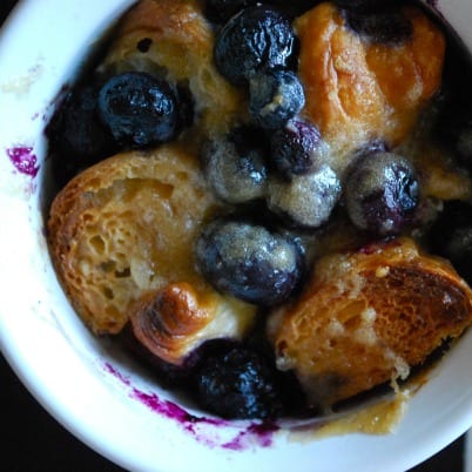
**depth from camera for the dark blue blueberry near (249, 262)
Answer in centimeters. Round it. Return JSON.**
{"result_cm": 21}

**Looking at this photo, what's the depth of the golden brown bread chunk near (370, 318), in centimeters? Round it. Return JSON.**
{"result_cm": 22}

